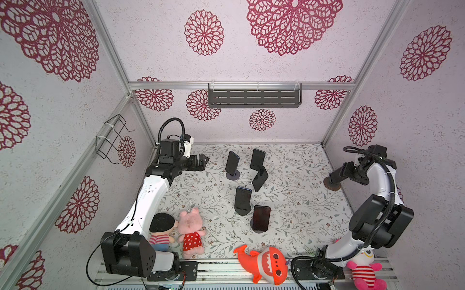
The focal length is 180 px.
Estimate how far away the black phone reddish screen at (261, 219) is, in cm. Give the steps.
Real size: about 7.9 cm
Edge pixels: (252, 217), (270, 221)
Size in the image = sqrt((270 - 252)^2 + (221 - 217)^2) = 18 px
Depth = focal length * real size / size in the image = 180 * 7.9 / 18 = 79.0 cm
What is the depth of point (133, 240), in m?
0.400
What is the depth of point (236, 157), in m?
0.929
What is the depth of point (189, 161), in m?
0.710
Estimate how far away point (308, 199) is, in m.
0.975
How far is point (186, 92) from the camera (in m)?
0.998
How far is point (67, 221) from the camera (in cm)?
61.7
